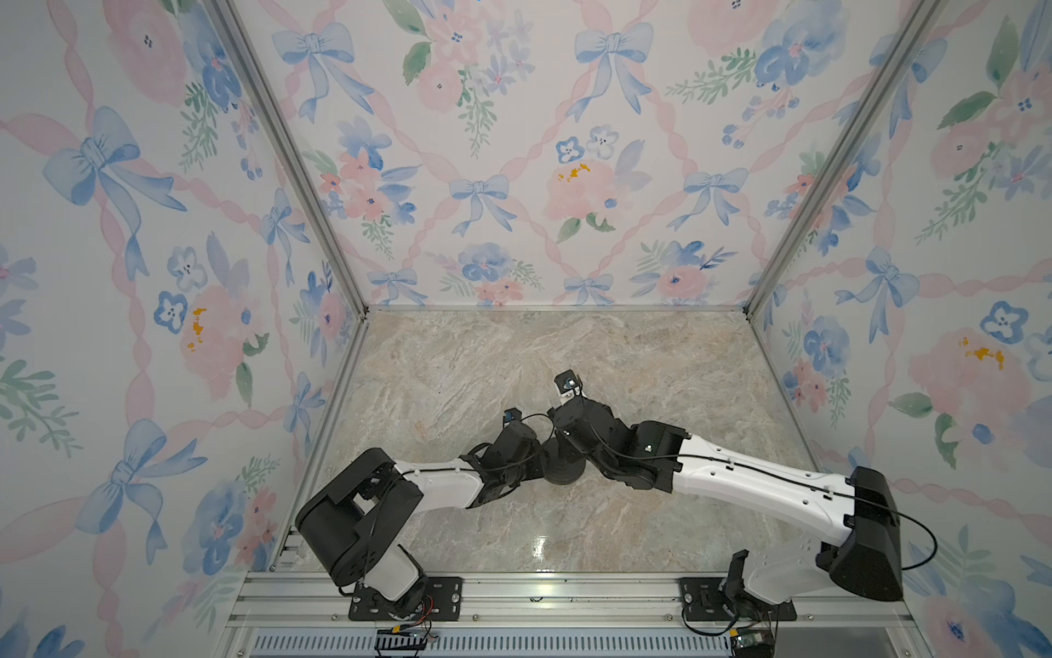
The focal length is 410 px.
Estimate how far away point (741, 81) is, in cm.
80.6
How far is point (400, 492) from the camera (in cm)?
49.9
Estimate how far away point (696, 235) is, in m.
1.075
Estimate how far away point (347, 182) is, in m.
0.957
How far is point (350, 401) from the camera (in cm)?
103.4
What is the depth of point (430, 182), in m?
0.962
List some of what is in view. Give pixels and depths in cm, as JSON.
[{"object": "aluminium mounting rail", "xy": [605, 617], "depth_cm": 75.0}]
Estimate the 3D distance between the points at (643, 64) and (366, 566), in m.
0.944
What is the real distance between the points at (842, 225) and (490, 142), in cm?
80.1
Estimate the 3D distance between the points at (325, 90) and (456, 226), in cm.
38.2
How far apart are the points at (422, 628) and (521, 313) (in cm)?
80.1
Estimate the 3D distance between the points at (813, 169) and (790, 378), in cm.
51.8
